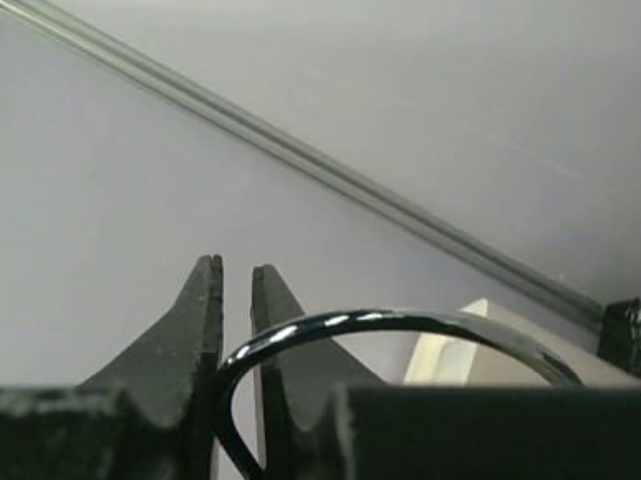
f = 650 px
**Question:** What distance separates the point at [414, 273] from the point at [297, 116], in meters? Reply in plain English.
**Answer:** Going straight from the point at [414, 273] to the point at [297, 116] covers 0.269m.

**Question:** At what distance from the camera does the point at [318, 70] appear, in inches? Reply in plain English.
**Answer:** The camera sees the point at [318, 70] at a depth of 28.3in.

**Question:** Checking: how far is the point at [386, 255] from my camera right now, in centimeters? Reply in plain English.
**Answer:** The distance between the lens and the point at [386, 255] is 89.7cm.

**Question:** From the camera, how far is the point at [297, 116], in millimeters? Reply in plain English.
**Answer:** The camera sees the point at [297, 116] at a depth of 814mm.

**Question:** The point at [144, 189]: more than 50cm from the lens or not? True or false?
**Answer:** True.

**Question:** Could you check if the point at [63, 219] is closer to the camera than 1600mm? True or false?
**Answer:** True.

